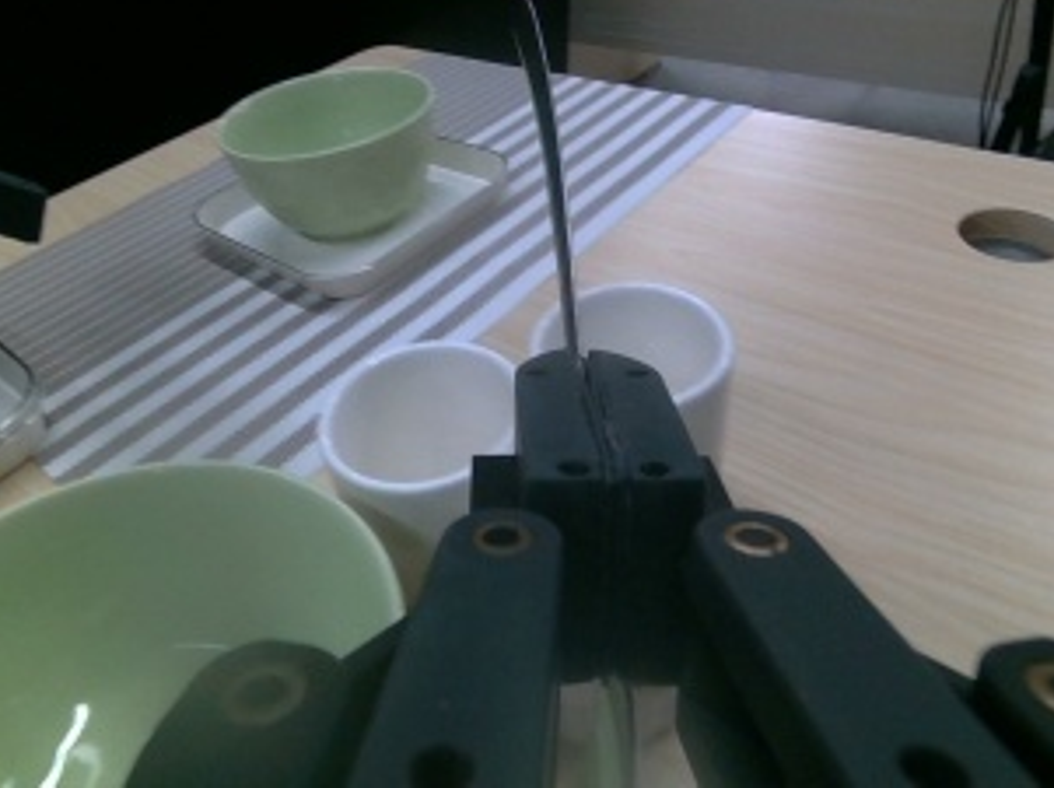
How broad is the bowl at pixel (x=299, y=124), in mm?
103 mm
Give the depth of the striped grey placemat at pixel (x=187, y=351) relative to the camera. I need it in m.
0.377 m
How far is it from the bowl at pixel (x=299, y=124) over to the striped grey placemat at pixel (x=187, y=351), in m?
0.168 m
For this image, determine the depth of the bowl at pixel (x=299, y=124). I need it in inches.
18.3 in
